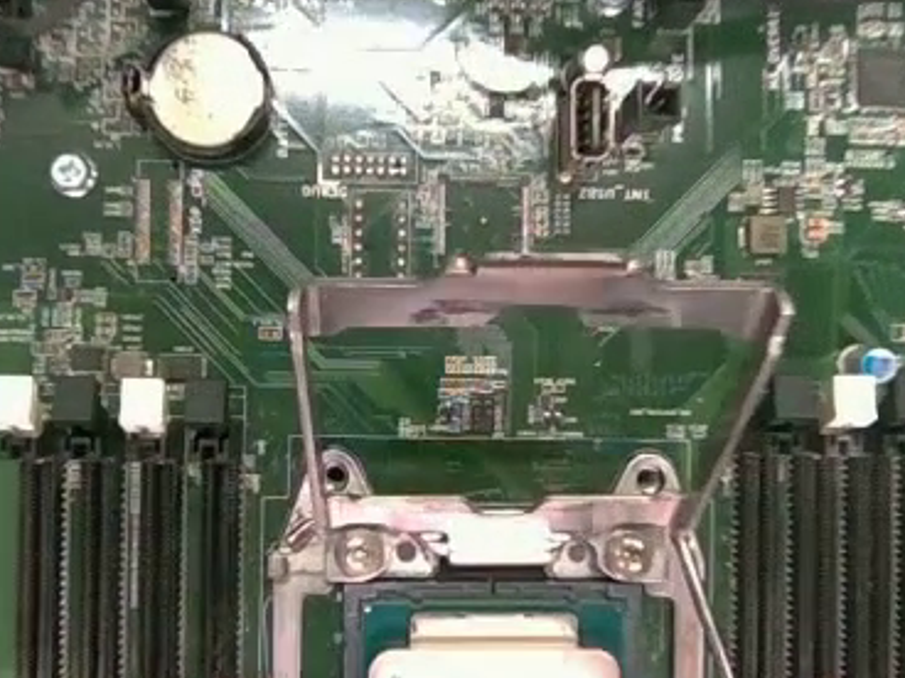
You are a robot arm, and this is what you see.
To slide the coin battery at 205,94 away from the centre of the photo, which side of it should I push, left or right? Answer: right
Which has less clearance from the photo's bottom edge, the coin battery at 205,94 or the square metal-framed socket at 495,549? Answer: the square metal-framed socket
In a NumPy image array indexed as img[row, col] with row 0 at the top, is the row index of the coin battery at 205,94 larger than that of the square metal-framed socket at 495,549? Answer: no
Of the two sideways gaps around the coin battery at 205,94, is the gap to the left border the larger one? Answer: no
